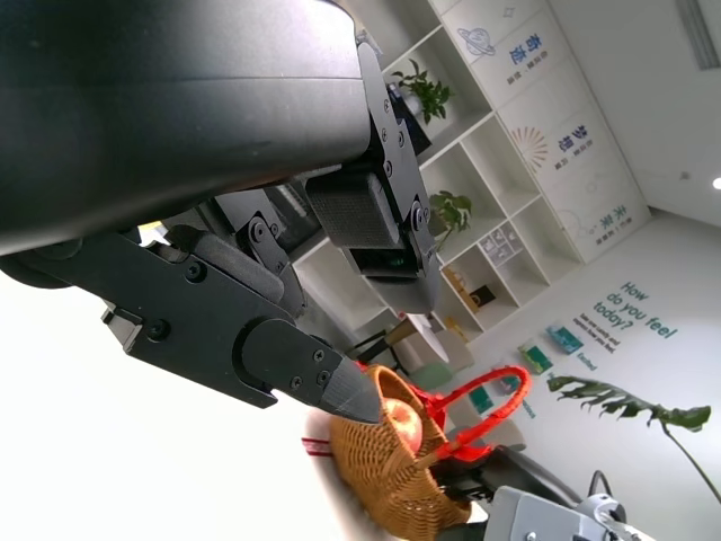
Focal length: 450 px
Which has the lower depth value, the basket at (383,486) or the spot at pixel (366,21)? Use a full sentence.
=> Of the basket at (383,486) and the spot at pixel (366,21), the shallower in depth is the basket at (383,486).
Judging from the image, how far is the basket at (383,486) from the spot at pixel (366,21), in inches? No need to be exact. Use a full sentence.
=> The spot at pixel (366,21) lies at a distance from the basket at (383,486) of about 146in.
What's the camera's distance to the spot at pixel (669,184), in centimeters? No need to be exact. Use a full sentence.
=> The range from the camera to the spot at pixel (669,184) is 346cm.
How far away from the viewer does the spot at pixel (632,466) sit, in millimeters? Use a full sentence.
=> From the viewpoint of this photo, the spot at pixel (632,466) is 2480mm away.
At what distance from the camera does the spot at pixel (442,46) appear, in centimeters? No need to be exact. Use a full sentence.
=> Seen from the camera, the spot at pixel (442,46) lies at a depth of 356cm.
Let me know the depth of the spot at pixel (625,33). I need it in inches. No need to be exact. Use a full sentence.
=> The z-distance from the camera to the spot at pixel (625,33) is 114in.
